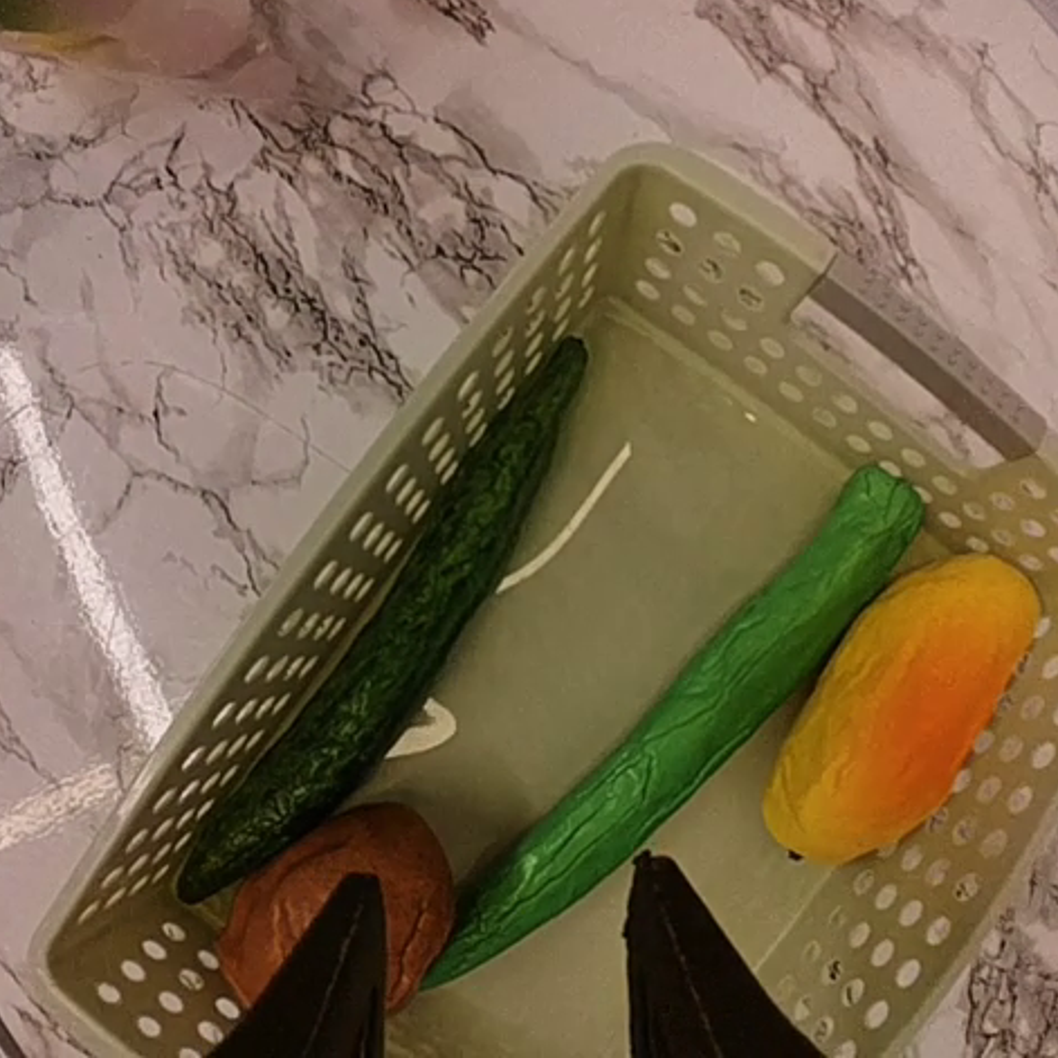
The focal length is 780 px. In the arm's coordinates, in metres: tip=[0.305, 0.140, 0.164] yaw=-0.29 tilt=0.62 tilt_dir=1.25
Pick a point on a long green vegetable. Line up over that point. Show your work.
Long green vegetable: pixel (785, 632)
Going straight down, the gripper lands at: (484, 749)
Error right in the image: about 0.092 m
Error up in the image: about 0.036 m
Image right, in the arm's axes = (cos(yaw), sin(yaw)) = (cos(-0.29), sin(-0.29)) = (0.958, -0.286)
Image up, in the arm's axes = (-sin(yaw), cos(yaw)) = (0.286, 0.958)
Move = error right * image right + error up * image up = 0.092 * (0.958, -0.286) + 0.036 * (0.286, 0.958) = (0.098, 0.008) m
Target = tip + move = (0.305, 0.140) + (0.098, 0.008) = (0.403, 0.148) m
Length of the move = sqrt(0.098^2 + 0.008^2) = 0.098 m
Lined up already (within 0.02 m)? 0.098 >= 0.02, so no
